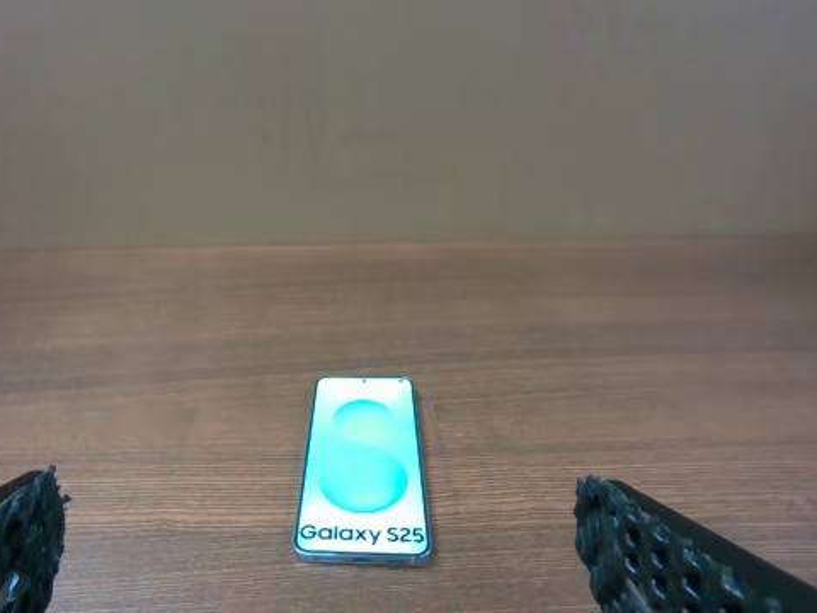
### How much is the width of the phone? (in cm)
approximately 6.9 cm

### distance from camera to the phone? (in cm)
approximately 29.3 cm

